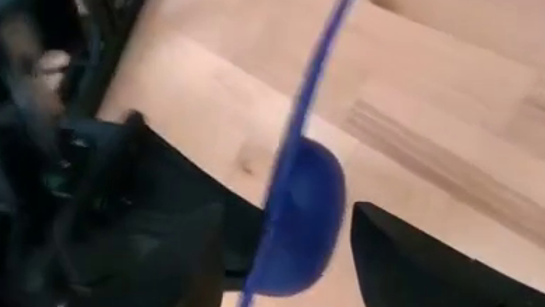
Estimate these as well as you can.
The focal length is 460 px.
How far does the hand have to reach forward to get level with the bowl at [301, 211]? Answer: It's 0.019 m.
